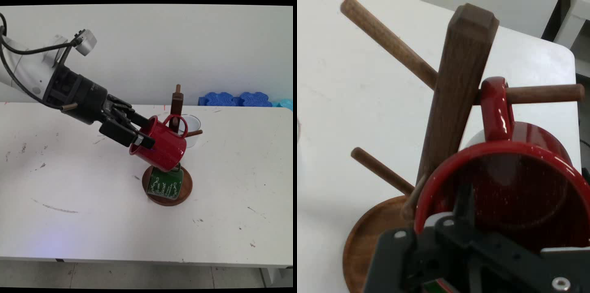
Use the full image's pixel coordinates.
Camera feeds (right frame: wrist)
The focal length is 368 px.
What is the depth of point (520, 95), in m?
0.204
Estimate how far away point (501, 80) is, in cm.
21.4
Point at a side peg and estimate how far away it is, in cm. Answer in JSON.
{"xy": [544, 94], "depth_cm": 20.0}
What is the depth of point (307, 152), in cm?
45.3
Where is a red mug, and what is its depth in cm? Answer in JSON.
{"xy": [541, 182], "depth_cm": 25.9}
